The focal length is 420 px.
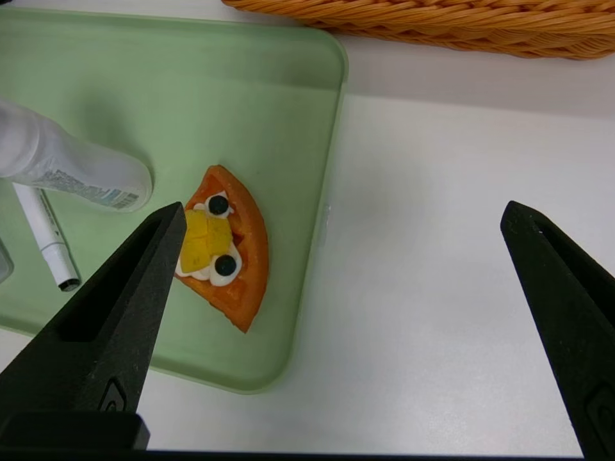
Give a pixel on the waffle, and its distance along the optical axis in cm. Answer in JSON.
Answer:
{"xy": [232, 269], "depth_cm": 26.0}

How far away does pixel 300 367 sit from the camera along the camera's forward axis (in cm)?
29.1

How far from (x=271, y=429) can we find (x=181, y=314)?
106 millimetres

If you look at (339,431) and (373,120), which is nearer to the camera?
(339,431)

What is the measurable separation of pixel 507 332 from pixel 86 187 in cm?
28.7

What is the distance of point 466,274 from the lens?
0.920 ft

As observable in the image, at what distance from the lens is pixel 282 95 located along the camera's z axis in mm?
321

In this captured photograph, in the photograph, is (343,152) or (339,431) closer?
(339,431)

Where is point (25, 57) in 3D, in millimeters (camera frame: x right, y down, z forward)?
(-252, -155, 369)

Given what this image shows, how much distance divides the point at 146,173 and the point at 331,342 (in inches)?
7.41

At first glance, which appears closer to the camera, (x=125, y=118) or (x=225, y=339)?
(x=225, y=339)

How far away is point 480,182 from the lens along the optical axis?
287mm

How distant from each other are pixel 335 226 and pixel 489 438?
0.171m

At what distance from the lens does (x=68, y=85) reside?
35.7 centimetres

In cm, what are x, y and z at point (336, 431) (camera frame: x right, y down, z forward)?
(1.9, 13.7, 28.1)

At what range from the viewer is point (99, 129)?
34.5 cm

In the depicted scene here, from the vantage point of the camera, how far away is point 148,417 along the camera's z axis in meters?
0.306

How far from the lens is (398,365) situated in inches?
11.02
